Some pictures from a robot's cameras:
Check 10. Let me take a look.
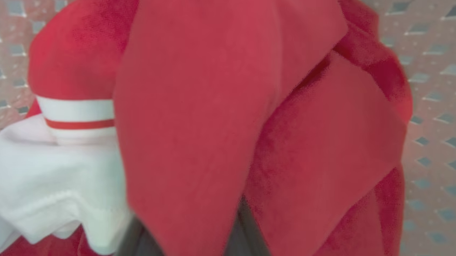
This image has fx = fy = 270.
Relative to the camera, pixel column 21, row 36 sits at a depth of 8.5 cm.
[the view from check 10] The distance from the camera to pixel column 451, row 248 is 13.9 cm.
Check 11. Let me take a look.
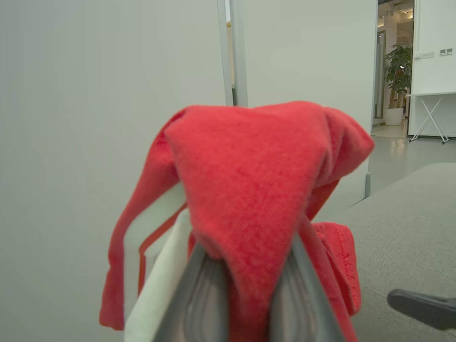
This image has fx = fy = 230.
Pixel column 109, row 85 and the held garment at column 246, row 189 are 57.6 cm apart.
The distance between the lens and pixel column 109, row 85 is 53.3 cm.
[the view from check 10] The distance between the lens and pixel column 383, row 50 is 13.5 cm.
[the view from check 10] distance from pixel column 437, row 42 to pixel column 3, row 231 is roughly 19.9 cm
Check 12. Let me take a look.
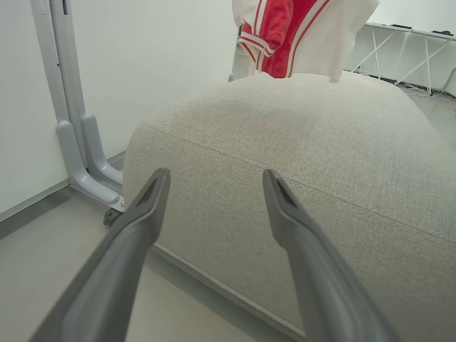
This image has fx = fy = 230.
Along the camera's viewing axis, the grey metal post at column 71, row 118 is 54.4 cm out.
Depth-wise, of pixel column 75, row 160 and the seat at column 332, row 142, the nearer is the seat at column 332, row 142.
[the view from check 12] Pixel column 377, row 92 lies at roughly 60.7 cm from the camera.
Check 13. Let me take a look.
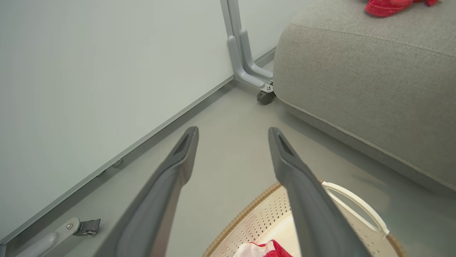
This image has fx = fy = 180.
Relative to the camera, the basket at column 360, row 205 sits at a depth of 27.2 cm.
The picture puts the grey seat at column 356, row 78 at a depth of 33.6 cm.
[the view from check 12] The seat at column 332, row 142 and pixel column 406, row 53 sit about 355.8 cm from each other.
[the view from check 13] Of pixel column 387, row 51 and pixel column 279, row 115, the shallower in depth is pixel column 387, row 51.
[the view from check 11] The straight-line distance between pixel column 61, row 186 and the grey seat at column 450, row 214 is 93.4 cm.
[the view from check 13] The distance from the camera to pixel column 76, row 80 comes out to 41.4 cm.
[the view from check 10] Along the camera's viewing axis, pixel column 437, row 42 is 12.2 cm out.
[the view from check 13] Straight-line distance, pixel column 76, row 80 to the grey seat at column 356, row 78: 62.9 cm.
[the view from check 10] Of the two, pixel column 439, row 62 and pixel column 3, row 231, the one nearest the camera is pixel column 3, row 231.
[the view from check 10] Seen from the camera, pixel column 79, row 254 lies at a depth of 10.9 cm.
